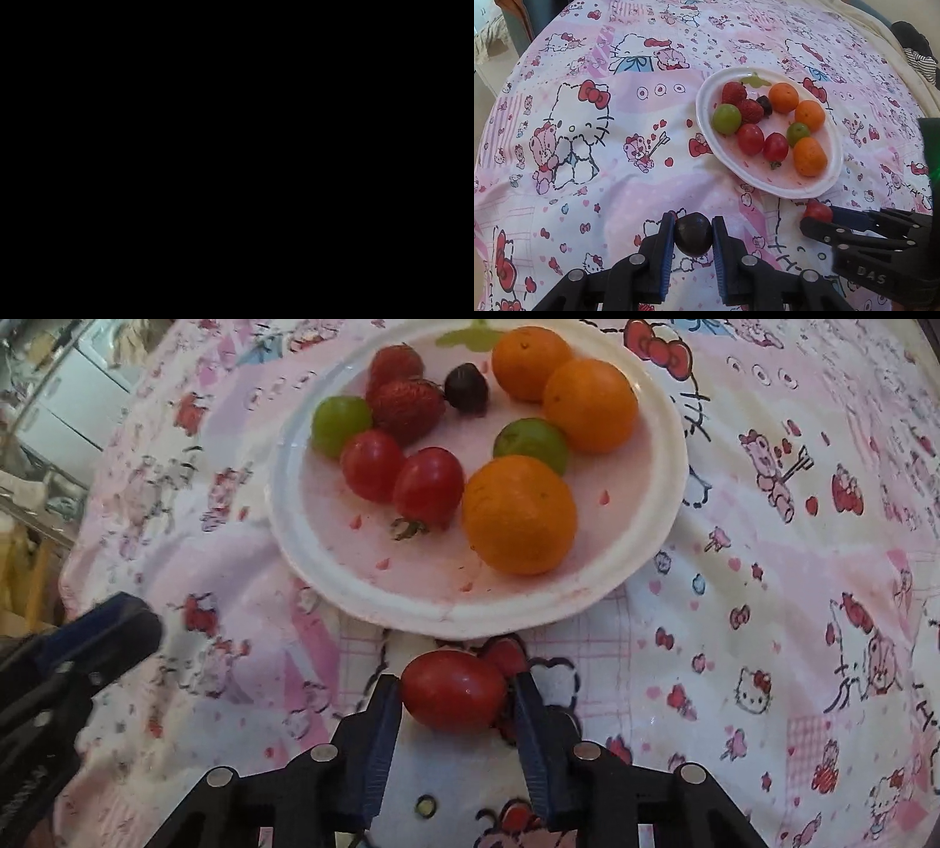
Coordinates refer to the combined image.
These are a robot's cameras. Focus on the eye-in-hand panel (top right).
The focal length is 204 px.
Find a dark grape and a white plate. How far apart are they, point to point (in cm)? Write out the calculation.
Dark grape: pixel (693, 235), depth ≈ 10.9 cm
White plate: pixel (774, 186), depth ≈ 18.6 cm
Gap in the image plane ≈ 8.1 cm
Depth gap = 18.6 - 10.9 = 7.7 cm
Straight-line distance = sqrt(gap in the image plane^2 + depth gap^2) = sqrt(8.1^2 + 7.7^2) = 11.2 cm
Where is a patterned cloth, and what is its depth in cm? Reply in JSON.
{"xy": [575, 189], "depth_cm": 15.9}
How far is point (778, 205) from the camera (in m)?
0.193
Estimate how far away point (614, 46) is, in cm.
26.2
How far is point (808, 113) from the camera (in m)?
0.223
